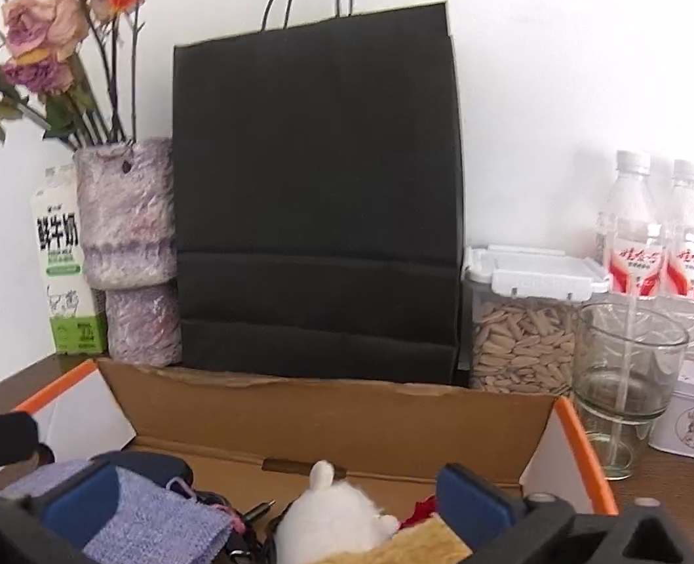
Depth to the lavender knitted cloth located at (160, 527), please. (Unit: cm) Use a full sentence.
Along the camera's viewing axis, the lavender knitted cloth located at (160, 527) is 18.4 cm out.
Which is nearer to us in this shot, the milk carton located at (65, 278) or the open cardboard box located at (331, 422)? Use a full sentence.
Of the milk carton located at (65, 278) and the open cardboard box located at (331, 422), the camera is closer to the open cardboard box.
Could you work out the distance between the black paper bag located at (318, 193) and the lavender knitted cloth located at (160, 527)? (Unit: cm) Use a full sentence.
Taking depth into account, the black paper bag located at (318, 193) and the lavender knitted cloth located at (160, 527) are 27.7 cm apart.
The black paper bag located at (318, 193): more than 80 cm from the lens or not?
no
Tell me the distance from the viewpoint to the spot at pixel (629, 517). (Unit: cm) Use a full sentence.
Relative to the camera, the spot at pixel (629, 517) sits at a depth of 7.3 cm.
